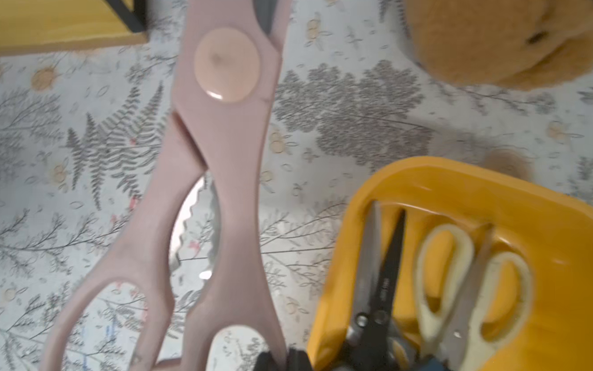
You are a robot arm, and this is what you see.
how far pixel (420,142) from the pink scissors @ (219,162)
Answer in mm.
The distance is about 202 mm.
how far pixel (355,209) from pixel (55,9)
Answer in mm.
The distance is about 292 mm.
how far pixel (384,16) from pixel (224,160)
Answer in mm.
The distance is about 237 mm.
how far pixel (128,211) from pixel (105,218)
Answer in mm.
The distance is about 19 mm.
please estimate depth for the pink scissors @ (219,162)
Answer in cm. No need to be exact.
Around 8 cm.
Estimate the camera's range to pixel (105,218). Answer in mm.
Pixel (105,218) sits about 231 mm away.
